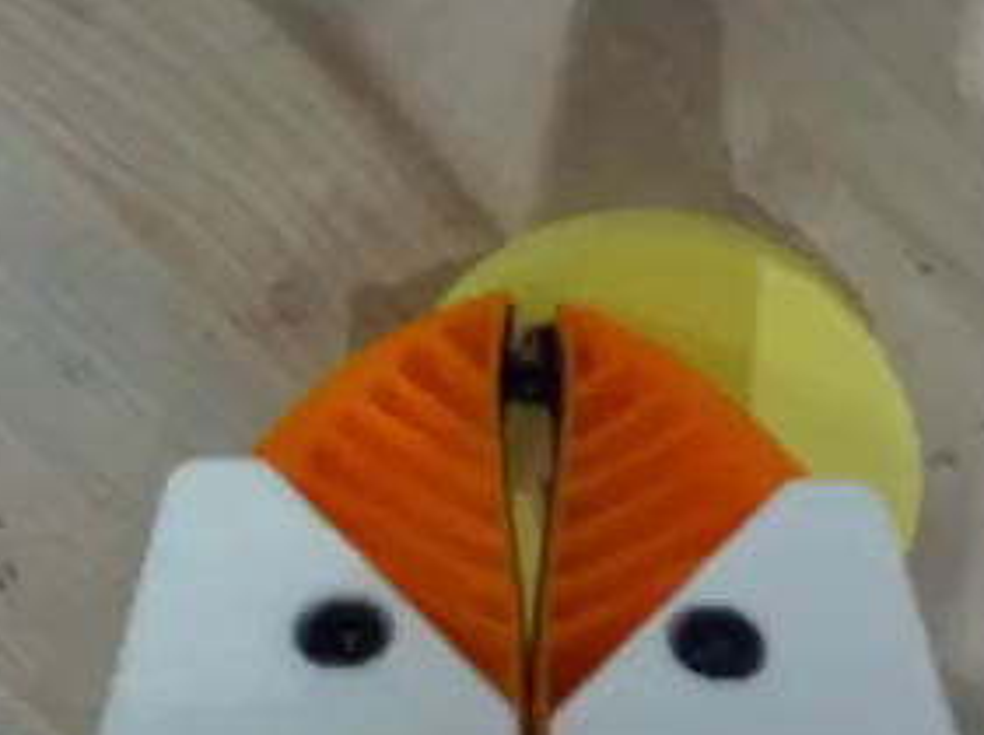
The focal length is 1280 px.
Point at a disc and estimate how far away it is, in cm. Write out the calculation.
Location: (705, 285)
Edge pixels: (535, 232), (916, 432)
Size in the image = √((916 − 535)² + (432 − 232)²) = 430 px
Actual size ≈ 7.1 cm
Distance = focal length × actual size ÷ size in the image = 1280 × 7.1 ÷ 430 = 21.1 cm
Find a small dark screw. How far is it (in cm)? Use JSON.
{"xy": [712, 635], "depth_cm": 13.4}
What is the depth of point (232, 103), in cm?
21.7
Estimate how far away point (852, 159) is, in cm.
21.3
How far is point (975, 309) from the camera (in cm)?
22.0
